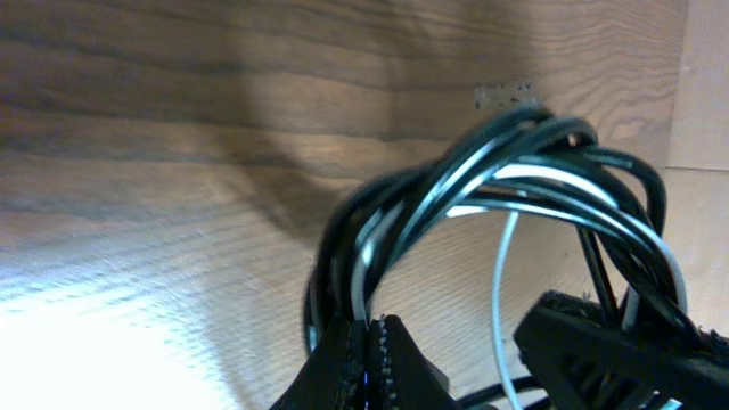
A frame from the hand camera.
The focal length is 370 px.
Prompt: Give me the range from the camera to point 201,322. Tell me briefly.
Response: The camera is separated from point 201,322 by 0.148 m.

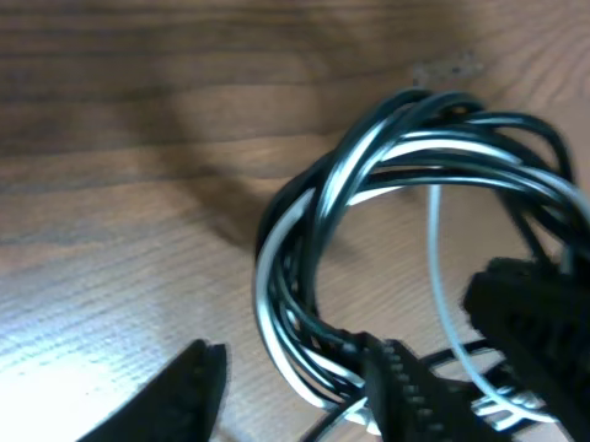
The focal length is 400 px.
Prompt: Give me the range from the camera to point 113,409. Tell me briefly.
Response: The camera is separated from point 113,409 by 0.161 m.

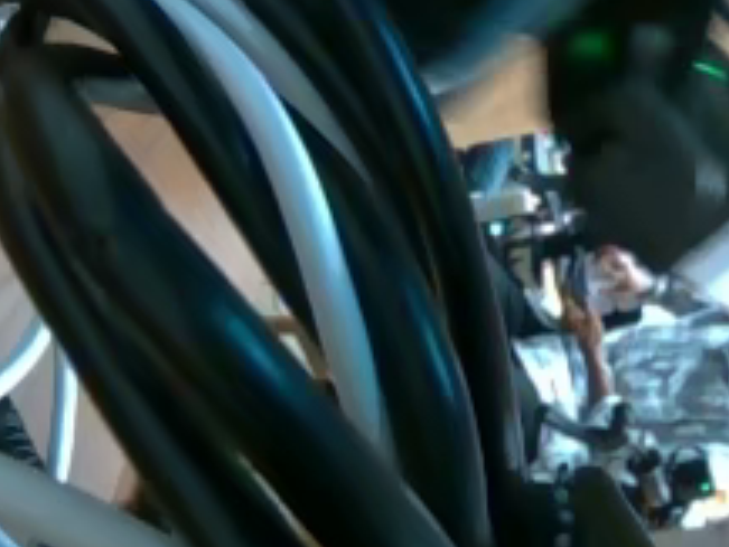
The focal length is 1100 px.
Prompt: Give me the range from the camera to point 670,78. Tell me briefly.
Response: The camera is separated from point 670,78 by 0.303 m.

